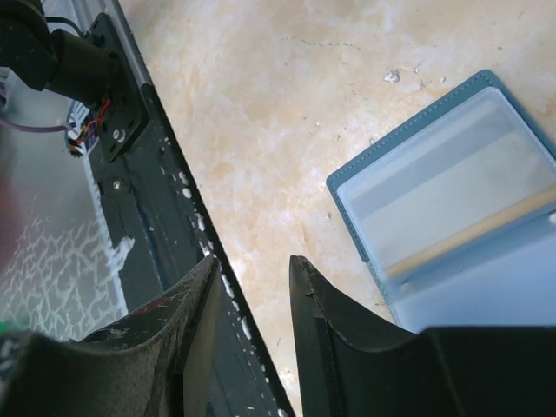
The camera depth at the surface at (x=458, y=255) is 18.0 centimeters.
Straight-line distance, the surface at (x=465, y=244) to the surface at (x=344, y=246): 6.8 centimeters.
The distance from the surface at (x=101, y=79) to the surface at (x=248, y=222) is 24.7 centimeters.
For the surface at (x=316, y=290) versus the surface at (x=465, y=244), closer to the camera is the surface at (x=316, y=290).
